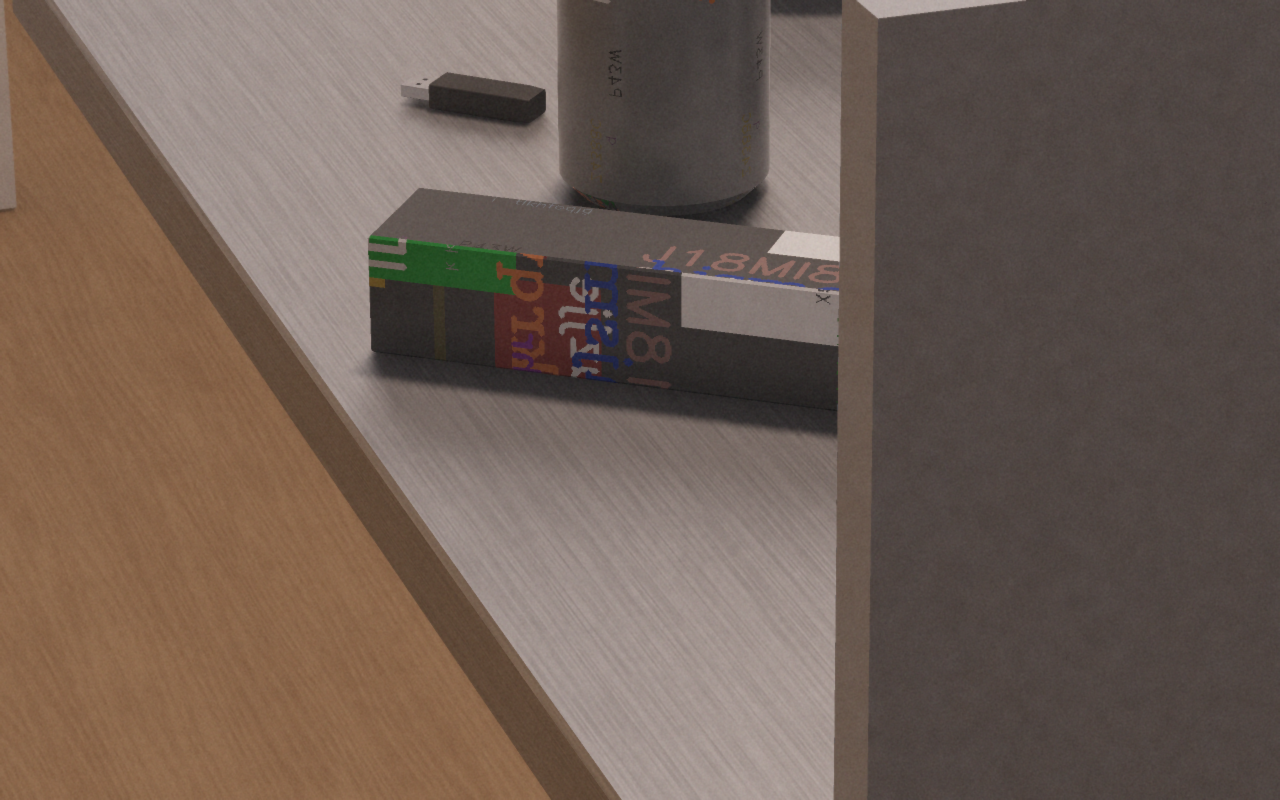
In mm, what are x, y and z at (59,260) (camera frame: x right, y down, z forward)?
(-431, -104, 3625)

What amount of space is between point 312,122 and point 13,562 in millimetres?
1456

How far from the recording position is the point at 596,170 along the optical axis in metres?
1.65

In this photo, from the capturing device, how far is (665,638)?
1.36 metres

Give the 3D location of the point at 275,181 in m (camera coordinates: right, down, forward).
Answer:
(-0.126, -0.076, 1.688)

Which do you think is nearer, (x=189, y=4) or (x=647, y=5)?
(x=647, y=5)

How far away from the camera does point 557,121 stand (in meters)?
1.74

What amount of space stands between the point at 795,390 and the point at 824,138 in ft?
0.77

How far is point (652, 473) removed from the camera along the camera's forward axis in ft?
4.81

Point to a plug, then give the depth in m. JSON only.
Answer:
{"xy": [478, 96], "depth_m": 1.741}

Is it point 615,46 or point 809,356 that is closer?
point 809,356

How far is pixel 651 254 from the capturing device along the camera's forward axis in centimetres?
151.8

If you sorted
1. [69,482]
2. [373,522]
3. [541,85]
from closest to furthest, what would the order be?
[373,522] < [541,85] < [69,482]

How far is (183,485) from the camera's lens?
3260mm

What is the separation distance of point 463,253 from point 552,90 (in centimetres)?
25.4

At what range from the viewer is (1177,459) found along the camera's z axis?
1048 mm

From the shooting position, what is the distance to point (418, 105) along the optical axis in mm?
1756

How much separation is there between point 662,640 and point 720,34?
32.7cm
